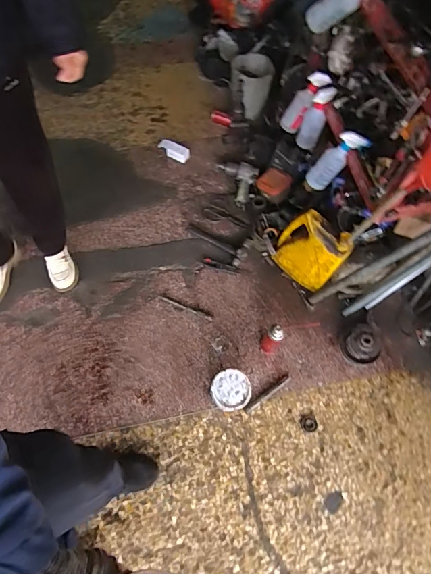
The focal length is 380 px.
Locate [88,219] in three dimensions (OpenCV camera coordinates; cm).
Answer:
(-50.2, -26.9, 150.2)

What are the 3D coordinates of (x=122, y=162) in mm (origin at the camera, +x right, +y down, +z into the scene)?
(-404, -542, 1650)

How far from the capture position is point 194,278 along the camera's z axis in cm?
143.5

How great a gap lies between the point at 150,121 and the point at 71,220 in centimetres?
66.4

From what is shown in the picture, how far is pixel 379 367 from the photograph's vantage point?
4.356ft

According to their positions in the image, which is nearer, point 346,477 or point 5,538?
point 5,538

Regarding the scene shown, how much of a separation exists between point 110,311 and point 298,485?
841 mm

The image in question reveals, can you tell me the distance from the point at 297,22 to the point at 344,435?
5.673 feet

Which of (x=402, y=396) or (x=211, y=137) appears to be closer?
(x=402, y=396)

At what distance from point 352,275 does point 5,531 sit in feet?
3.860

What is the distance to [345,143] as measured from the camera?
1.185 metres

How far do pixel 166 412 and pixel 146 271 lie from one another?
1.686ft

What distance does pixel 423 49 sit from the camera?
2.798 feet

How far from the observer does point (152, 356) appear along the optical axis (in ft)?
4.265

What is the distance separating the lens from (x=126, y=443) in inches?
46.67

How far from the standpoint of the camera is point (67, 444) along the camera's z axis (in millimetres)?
608

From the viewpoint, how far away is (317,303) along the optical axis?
4.619 ft

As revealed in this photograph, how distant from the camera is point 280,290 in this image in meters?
1.444

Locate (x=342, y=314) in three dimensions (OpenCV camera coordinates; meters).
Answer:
(0.469, 0.101, 1.403)

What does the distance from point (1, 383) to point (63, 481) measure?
0.818 m

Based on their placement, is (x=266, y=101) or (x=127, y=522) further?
(x=266, y=101)

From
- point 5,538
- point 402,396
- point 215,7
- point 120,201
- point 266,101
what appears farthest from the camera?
point 215,7

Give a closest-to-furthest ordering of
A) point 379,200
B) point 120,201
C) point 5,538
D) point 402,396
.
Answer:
1. point 5,538
2. point 379,200
3. point 402,396
4. point 120,201
